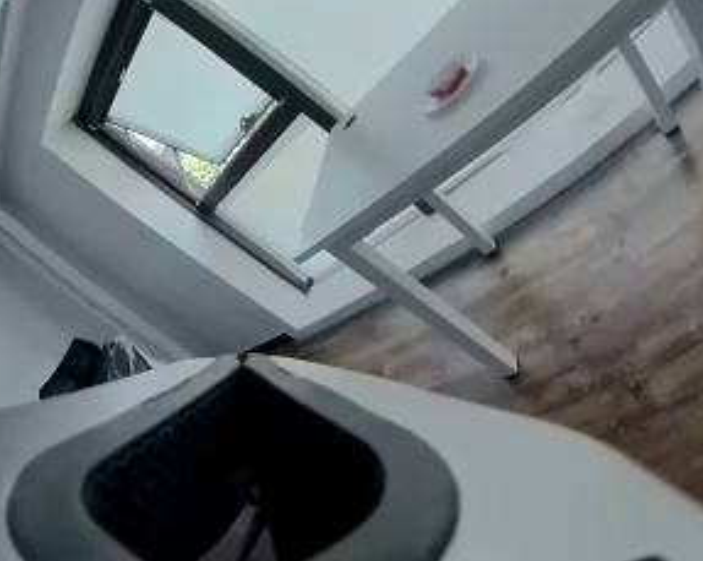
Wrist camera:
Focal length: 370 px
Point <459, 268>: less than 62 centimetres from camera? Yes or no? no
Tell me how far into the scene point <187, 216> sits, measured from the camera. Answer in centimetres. about 177.3 centimetres
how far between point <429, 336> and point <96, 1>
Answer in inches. about 70.4 inches
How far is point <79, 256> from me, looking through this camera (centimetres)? about 187.8 centimetres
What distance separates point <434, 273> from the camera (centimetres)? about 164.2 centimetres
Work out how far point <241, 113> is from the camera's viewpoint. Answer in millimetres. about 1556 millimetres
